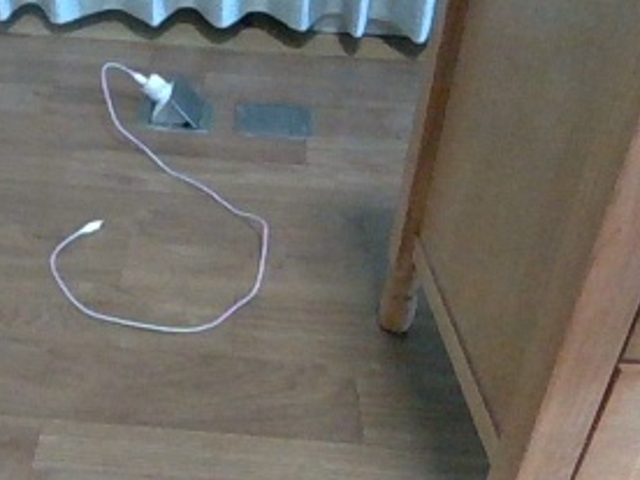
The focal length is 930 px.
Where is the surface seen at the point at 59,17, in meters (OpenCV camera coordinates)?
(-0.499, -0.428, 1.735)

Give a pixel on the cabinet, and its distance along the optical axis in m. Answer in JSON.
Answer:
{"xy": [571, 98], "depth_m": 0.576}

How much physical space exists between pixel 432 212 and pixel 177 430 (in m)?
0.321

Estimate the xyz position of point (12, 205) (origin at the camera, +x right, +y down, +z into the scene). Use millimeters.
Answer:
(-407, -47, 1189)

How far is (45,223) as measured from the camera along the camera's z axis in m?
1.158

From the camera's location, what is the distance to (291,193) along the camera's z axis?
1.308 meters

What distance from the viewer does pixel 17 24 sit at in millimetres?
1774

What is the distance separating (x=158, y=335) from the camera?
991 millimetres

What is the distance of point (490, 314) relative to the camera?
73.4 centimetres

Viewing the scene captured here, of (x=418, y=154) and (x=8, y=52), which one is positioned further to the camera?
(x=8, y=52)

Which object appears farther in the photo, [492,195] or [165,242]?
[165,242]

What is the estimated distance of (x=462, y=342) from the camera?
808 millimetres

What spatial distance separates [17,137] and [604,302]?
104.2 centimetres

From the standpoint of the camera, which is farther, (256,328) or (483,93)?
(256,328)

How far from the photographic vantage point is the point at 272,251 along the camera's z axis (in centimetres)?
116.5

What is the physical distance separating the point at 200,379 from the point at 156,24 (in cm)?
102.2

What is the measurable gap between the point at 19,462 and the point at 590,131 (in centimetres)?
55.7

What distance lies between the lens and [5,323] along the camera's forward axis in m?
0.973
